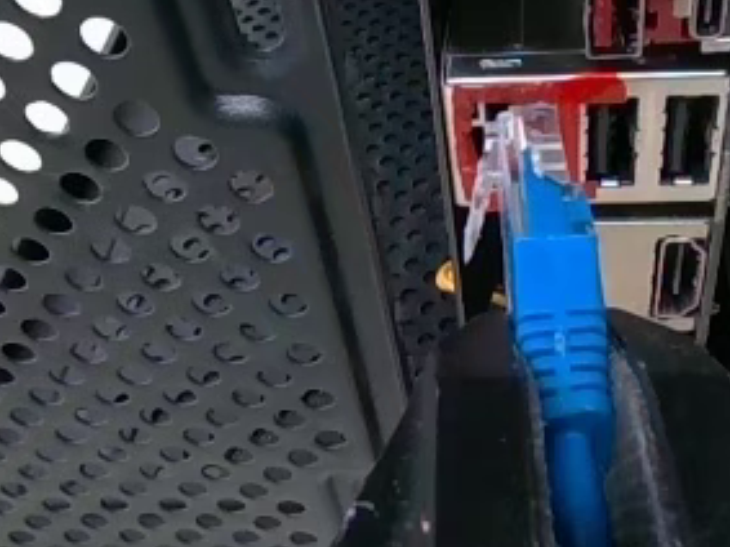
Which is the more faraway one, pixel x=643, y=145 or pixel x=303, y=354? Answer: Pixel x=303, y=354.
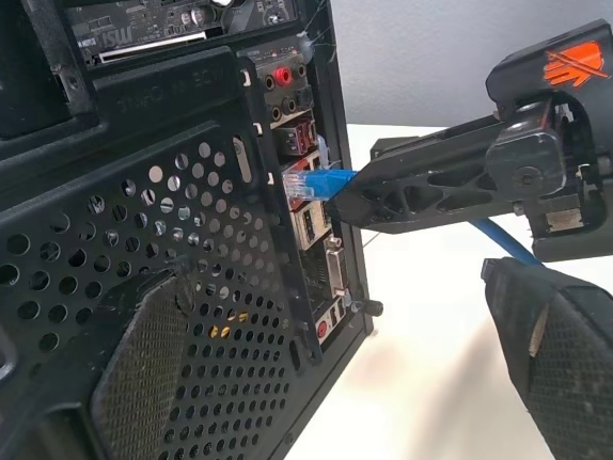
Which is the more faraway one, the plug at x=307, y=183 or pixel x=538, y=59? Answer: The plug at x=307, y=183.
